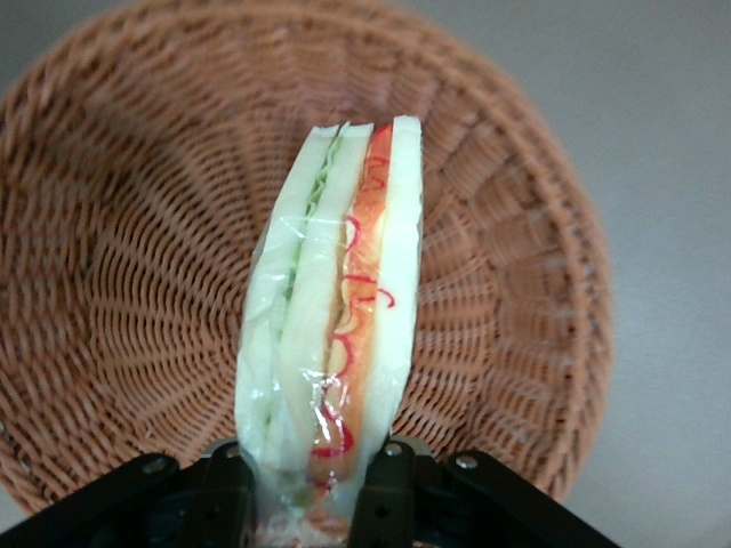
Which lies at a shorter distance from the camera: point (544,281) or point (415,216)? Should be point (415,216).
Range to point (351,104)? Depth: 20.3 centimeters.
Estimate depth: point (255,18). It's roughly 16.9 centimeters from the lens.
